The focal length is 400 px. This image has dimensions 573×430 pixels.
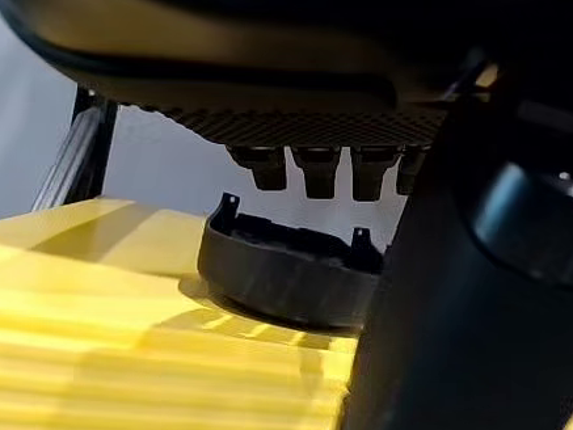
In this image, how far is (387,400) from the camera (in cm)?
6.8

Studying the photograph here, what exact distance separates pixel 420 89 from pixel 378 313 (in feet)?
0.13

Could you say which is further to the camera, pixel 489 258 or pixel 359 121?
pixel 359 121

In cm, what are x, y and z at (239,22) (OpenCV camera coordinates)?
(-0.6, -2.4, 5.2)

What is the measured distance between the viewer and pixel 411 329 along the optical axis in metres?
0.06

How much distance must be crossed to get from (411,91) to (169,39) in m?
0.04

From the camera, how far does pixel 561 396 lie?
0.179 feet

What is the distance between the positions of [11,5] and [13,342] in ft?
0.50

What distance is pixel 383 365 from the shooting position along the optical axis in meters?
0.07

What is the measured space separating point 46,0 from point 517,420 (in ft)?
0.29

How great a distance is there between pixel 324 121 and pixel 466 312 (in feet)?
0.15

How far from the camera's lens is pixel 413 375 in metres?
0.06

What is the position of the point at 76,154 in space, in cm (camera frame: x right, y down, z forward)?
(-25.6, -7.5, 54.5)

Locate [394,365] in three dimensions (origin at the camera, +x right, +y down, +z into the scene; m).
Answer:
(0.019, 0.026, 0.067)

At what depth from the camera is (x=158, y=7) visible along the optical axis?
5.2 cm

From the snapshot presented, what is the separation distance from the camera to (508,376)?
5.6 cm

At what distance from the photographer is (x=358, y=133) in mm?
87

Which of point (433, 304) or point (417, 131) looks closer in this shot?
point (433, 304)

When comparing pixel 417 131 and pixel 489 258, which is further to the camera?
pixel 417 131

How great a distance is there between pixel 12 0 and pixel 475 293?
0.07 metres

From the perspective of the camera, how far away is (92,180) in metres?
0.58
